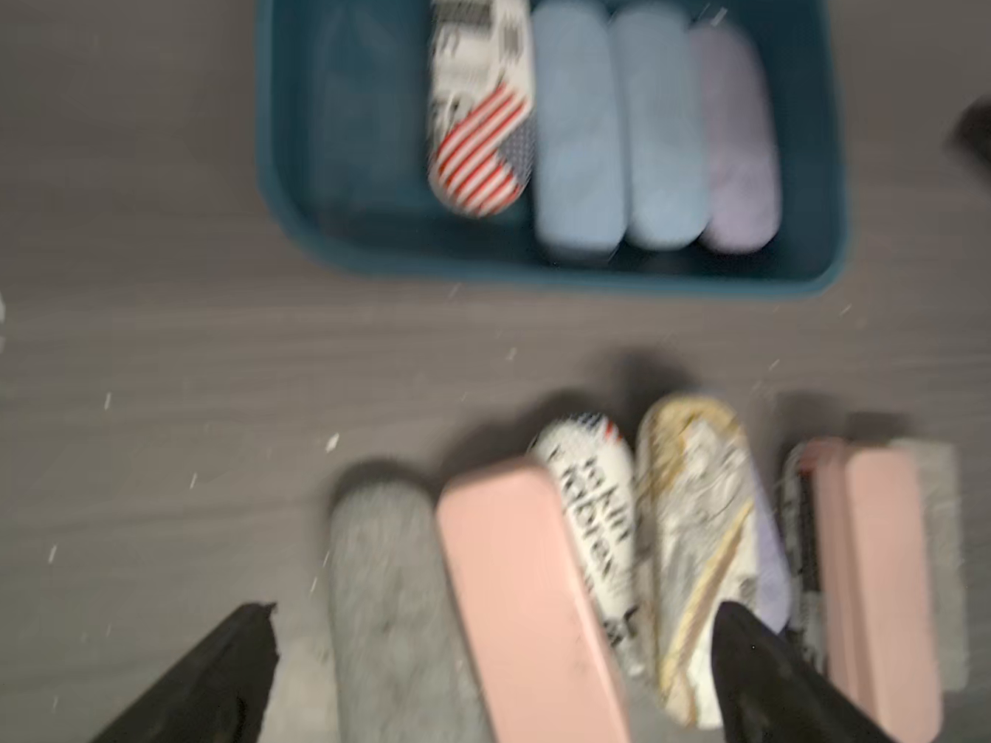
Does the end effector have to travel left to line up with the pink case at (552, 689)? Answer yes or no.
No
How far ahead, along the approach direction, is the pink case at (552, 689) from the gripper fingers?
3.7 inches
